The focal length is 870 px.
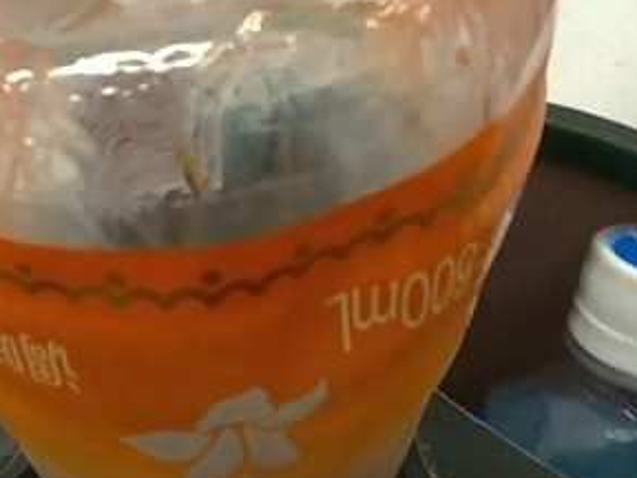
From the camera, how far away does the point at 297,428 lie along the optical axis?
0.239ft

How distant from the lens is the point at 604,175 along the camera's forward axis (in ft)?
0.652

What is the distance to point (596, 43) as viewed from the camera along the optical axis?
568 mm

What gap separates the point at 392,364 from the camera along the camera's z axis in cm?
7.3

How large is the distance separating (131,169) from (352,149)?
15 mm

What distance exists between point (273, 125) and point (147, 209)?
1.0 centimetres

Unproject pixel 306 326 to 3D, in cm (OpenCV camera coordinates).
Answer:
(-0.1, 0.6, 6.5)

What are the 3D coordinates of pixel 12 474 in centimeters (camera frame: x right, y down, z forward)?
(-2.8, 2.2, 7.9)

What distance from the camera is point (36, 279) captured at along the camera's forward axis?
58 millimetres

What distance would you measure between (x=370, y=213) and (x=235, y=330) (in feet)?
0.042

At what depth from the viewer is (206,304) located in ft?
0.199

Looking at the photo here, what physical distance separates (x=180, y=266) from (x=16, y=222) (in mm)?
11

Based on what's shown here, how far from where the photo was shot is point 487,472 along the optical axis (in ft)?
0.274

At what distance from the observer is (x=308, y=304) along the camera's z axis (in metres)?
0.064

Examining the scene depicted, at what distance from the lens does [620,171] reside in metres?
0.195

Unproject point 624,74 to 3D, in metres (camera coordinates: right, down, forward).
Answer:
(0.190, -0.103, 0.549)
